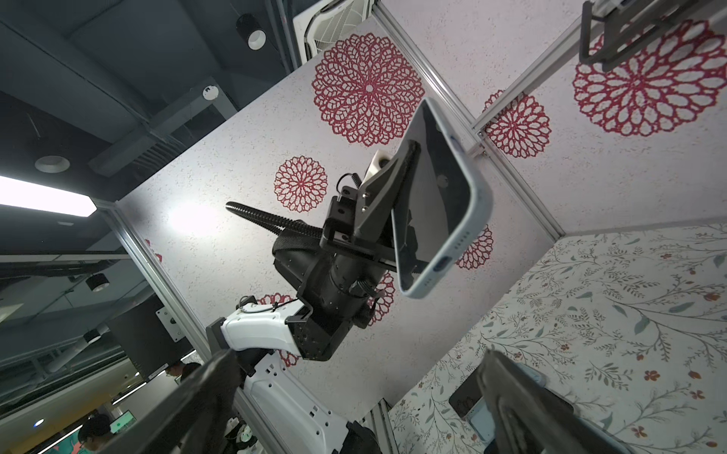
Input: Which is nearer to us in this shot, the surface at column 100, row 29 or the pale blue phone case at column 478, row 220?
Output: Closer: the pale blue phone case at column 478, row 220
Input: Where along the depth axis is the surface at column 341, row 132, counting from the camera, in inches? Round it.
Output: I'd estimate 33 inches.
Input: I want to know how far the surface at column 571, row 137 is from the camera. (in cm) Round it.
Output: That's 62 centimetres.
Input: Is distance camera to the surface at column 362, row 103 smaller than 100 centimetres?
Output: Yes.
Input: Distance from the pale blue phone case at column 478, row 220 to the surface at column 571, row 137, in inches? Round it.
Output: About 29 inches.
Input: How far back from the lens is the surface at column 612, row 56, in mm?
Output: Maybe 401 millimetres.
